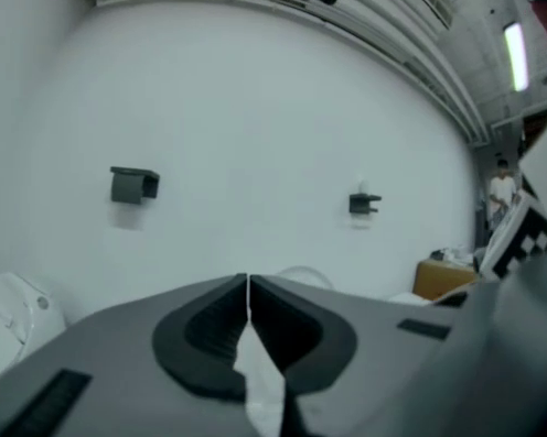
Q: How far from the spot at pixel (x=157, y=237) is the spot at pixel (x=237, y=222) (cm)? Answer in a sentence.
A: The estimated distance from the spot at pixel (x=157, y=237) to the spot at pixel (x=237, y=222) is 34.3 cm.
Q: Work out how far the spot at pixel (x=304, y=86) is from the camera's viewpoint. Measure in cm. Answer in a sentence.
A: In camera coordinates, the spot at pixel (x=304, y=86) has a depth of 83.9 cm.
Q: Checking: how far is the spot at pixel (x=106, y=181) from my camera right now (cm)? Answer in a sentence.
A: Looking through the camera, the spot at pixel (x=106, y=181) is about 48.9 cm away.
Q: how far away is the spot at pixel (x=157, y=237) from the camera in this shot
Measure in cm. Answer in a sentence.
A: From the look of it, the spot at pixel (x=157, y=237) is 57.6 cm from the camera.
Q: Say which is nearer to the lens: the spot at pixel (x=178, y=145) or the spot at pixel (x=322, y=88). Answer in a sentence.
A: The spot at pixel (x=178, y=145) and the spot at pixel (x=322, y=88) differ in depth, and the closer of them is the spot at pixel (x=178, y=145).
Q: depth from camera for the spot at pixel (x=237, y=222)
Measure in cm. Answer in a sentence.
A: From the look of it, the spot at pixel (x=237, y=222) is 69.3 cm from the camera.
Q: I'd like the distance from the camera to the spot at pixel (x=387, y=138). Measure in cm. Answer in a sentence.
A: Looking through the camera, the spot at pixel (x=387, y=138) is about 108.2 cm away.
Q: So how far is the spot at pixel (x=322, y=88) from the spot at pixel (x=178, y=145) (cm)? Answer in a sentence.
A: Taking depth into account, the spot at pixel (x=322, y=88) and the spot at pixel (x=178, y=145) are 94.8 cm apart.
